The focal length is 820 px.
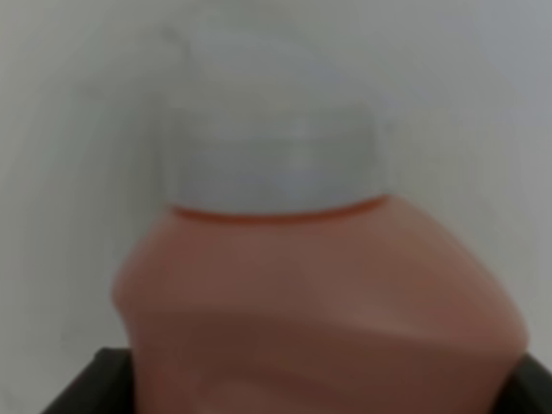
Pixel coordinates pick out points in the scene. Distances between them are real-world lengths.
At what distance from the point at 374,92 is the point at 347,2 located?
0.016 metres

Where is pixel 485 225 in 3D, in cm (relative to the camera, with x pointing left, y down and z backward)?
(-3.6, 0.3, -14.0)

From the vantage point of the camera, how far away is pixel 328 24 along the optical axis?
0.135 m

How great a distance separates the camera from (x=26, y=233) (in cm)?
14.8

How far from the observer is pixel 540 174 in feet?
0.452

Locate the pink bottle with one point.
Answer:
(317, 349)

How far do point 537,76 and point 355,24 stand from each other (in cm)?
3.1

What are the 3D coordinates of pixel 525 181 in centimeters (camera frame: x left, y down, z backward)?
(-4.2, -0.4, -13.8)

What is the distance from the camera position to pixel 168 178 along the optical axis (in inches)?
5.19

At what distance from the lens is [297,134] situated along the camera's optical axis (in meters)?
0.125

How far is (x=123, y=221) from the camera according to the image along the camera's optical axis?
0.143 meters

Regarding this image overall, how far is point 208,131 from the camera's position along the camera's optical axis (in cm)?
12.7

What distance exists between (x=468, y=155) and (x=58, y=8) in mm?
74

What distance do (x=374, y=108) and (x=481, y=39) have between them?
2.1cm

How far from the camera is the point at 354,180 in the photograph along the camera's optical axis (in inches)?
4.98
